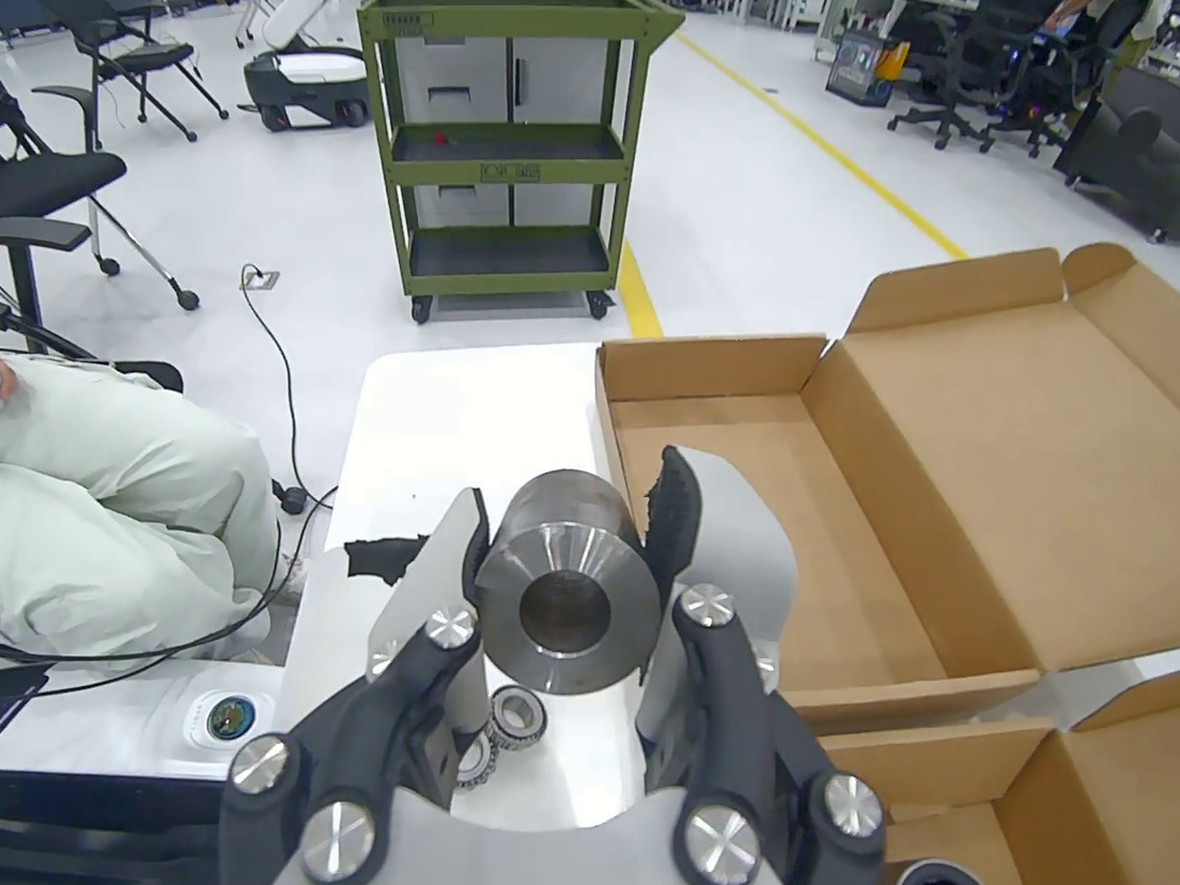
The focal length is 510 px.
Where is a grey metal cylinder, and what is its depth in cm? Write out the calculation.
Position in the image: (567, 585)
Endpoints: (479, 596), (649, 570)
Apparent span = √((649 - 479)² + (596 - 570)²) = 172 px
Actual span ≈ 3.5 cm
Depth = focal length × actual span / apparent span = 510 × 3.5 / 172 = 10.4 cm
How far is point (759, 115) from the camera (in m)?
2.66
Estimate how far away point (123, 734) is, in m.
0.53
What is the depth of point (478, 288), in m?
1.51
